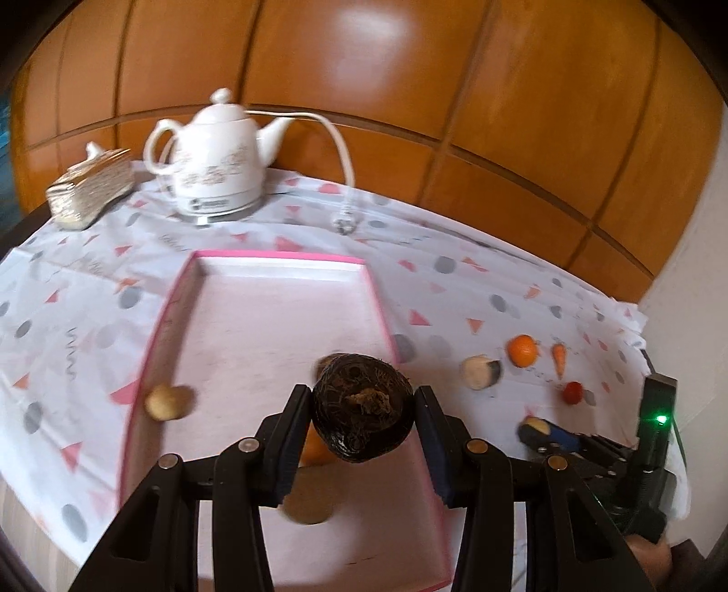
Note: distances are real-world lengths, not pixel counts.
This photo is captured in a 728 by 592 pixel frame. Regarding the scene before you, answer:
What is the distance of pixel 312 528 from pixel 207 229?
1.184 ft

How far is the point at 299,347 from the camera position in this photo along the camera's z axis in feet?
0.752

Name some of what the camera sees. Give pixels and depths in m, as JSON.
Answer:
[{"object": "dark hairy root", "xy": [362, 412], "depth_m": 0.103}, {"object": "pale ball", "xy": [168, 401], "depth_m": 0.143}]

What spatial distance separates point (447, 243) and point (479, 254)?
6.5 cm

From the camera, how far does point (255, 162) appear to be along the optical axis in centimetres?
33.0

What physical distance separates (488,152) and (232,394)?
1.681ft

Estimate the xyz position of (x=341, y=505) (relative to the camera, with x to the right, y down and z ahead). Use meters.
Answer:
(-0.012, 0.118, 0.148)

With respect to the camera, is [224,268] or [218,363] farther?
[224,268]

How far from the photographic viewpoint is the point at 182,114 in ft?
1.200

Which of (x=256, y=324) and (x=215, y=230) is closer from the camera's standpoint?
(x=256, y=324)

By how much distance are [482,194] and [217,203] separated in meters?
0.447

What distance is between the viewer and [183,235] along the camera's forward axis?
0.303 m

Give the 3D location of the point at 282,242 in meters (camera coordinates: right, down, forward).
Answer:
(-0.093, -0.089, 0.315)

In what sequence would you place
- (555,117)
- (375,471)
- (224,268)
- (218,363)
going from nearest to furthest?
(375,471)
(218,363)
(224,268)
(555,117)

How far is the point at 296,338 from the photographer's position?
235 millimetres

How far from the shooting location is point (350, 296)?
0.289 metres

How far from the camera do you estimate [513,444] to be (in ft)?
0.693

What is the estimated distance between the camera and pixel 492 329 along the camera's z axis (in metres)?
0.328
